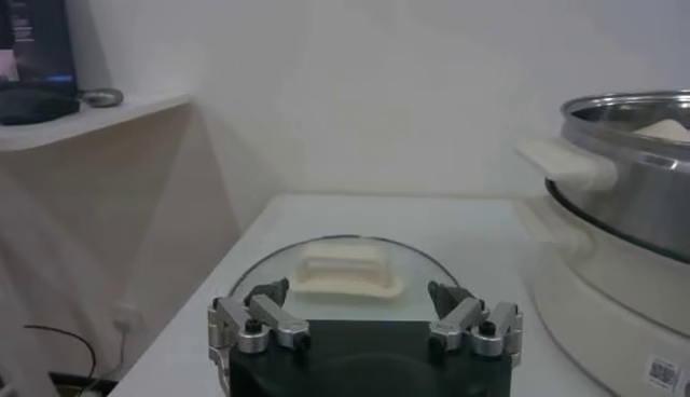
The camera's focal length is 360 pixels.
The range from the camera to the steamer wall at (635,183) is 0.23 metres.
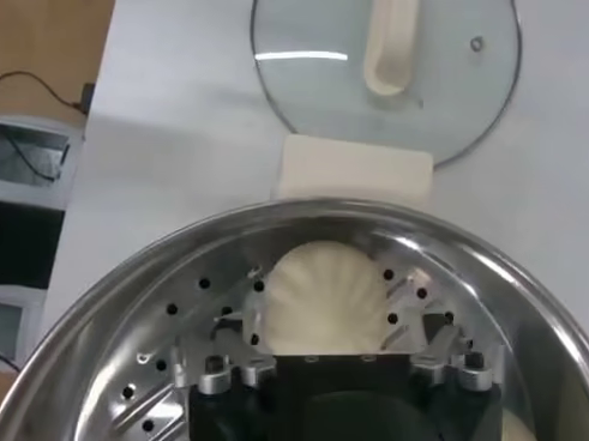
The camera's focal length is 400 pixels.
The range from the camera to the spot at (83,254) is 0.39 metres.
